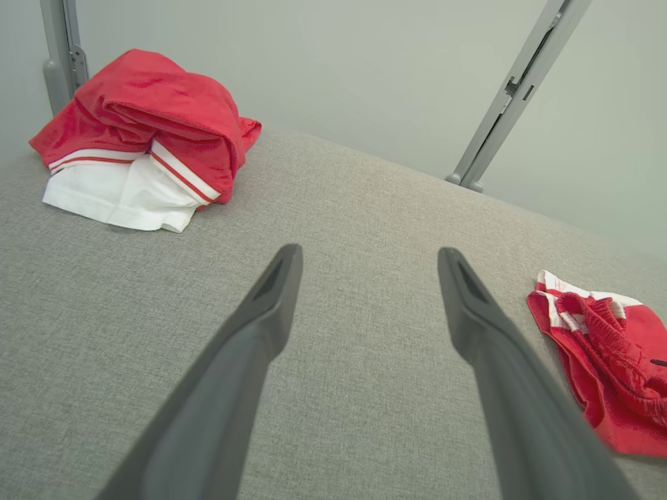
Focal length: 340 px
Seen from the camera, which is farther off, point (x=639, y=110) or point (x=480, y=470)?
Point (x=639, y=110)
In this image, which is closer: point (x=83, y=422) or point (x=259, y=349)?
Point (x=259, y=349)
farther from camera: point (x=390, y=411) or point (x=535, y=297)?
Point (x=535, y=297)
